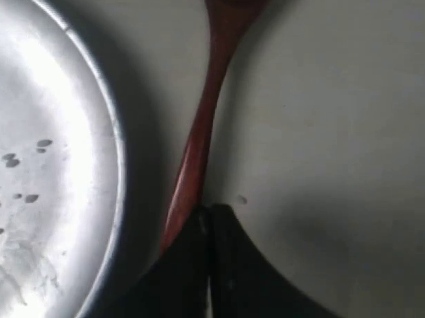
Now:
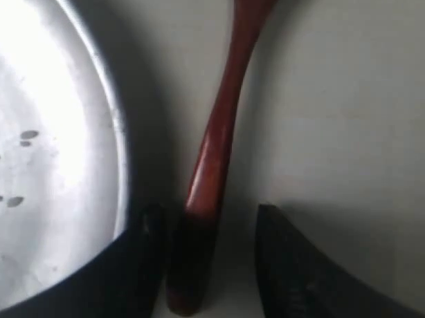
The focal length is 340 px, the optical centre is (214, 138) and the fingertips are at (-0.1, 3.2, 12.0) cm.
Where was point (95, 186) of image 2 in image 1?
[97, 184]
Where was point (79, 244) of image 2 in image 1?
[84, 232]
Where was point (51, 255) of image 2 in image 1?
[61, 242]
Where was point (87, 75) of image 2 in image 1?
[92, 93]
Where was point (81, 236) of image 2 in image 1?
[85, 225]
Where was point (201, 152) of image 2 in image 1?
[184, 157]
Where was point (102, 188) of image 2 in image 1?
[104, 185]
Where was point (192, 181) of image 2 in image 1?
[177, 177]
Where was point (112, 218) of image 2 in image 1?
[112, 208]
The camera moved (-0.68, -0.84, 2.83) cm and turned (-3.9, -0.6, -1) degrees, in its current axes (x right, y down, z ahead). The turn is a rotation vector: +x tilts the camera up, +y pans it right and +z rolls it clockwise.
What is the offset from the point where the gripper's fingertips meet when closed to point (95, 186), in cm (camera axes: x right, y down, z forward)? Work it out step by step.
Same point in image 1: (97, 184)
Lens distortion: small
Without the rotation = (97, 184) rotated by (3.9, 0.6, 1) degrees = (101, 159)
Disparity in y = 159 - 186 = -27 px
Pixels from centre = 159 - 138 = 21 px
Depth = (focal length * move down - pixels from centre * move ahead) / disparity = (340 * (-0.84) - 21 * 2.83) / (-27) = (-285.6 - 59.43) / (-27) = -345.03 / (-27) = 12.8 cm
Right of the camera = (x - centre x) * depth / focal length = (95 - 214) * 12.8 / 340 = -4.5 cm
Down from the camera = (y - centre y) * depth / focal length = (186 - 138) * 12.8 / 340 = 1.8 cm
Offset = (right, down, depth) - fingertips = (-4.5, 1.8, 12.8) - (-0.1, 3.2, 12.0) = (-4.4, -1.4, 0.8) cm
Between the fingers? maybe
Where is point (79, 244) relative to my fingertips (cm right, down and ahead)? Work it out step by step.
Same point in image 1: (84, 232)
Lens distortion: small
Without the rotation = (84, 232) rotated by (3.9, 0.6, 1) degrees = (89, 205)
Disparity in y = 205 - 244 = -39 px
Pixels from centre = 205 - 138 = 67 px
Depth = (focal length * move down - pixels from centre * move ahead) / disparity = (340 * (-0.84) - 67 * 2.83) / (-39) = (-285.6 - 189.61) / (-39) = -475.21 / (-39) = 12.2 cm
Right of the camera = (x - centre x) * depth / focal length = (79 - 214) * 12.2 / 340 = -4.8 cm
Down from the camera = (y - centre y) * depth / focal length = (244 - 138) * 12.2 / 340 = 3.8 cm
Offset = (right, down, depth) - fingertips = (-4.8, 3.8, 12.2) - (-0.1, 3.2, 12.0) = (-4.7, 0.6, 0.2) cm
Between the fingers? maybe
